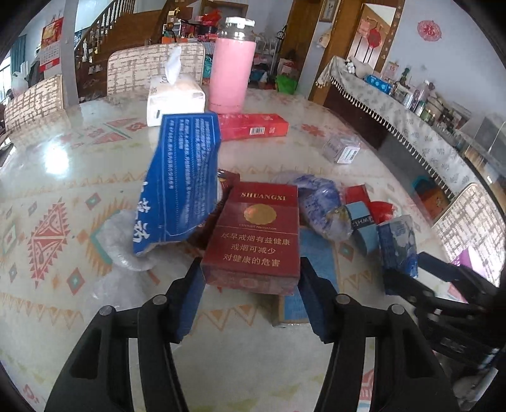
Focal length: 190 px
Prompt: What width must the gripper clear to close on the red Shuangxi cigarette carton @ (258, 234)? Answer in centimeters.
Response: About 5.5 cm.

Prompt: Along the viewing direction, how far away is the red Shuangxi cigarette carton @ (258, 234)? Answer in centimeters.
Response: About 12.1 cm.

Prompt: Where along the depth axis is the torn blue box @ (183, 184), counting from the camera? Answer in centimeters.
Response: About 11.8 cm.

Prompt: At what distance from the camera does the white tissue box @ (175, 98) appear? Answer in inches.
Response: About 9.5 in.

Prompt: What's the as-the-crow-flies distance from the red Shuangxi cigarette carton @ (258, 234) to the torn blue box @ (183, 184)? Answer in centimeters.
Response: About 5.7 cm.

